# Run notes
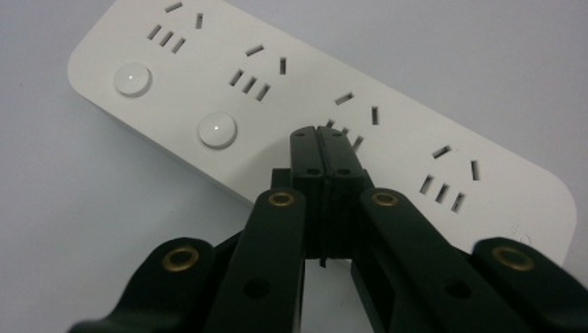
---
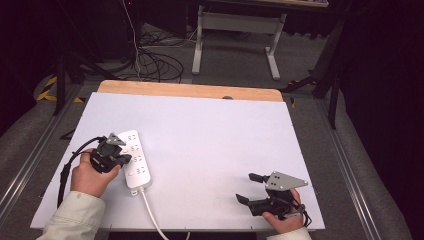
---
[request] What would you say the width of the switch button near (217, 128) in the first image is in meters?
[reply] 0.014
